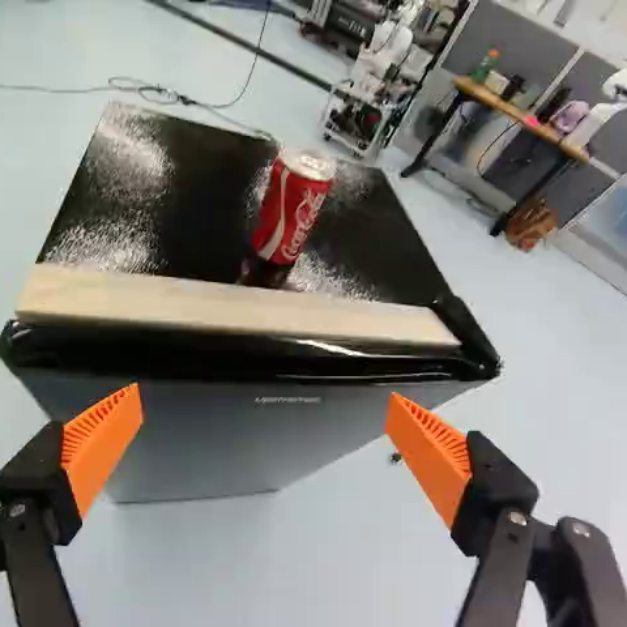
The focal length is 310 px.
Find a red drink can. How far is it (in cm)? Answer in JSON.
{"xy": [290, 213], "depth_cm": 29.9}
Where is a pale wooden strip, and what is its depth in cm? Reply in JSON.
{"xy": [229, 305], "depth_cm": 30.8}
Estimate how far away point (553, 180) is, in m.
2.333
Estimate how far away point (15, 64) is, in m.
1.947
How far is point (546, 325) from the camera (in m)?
1.991
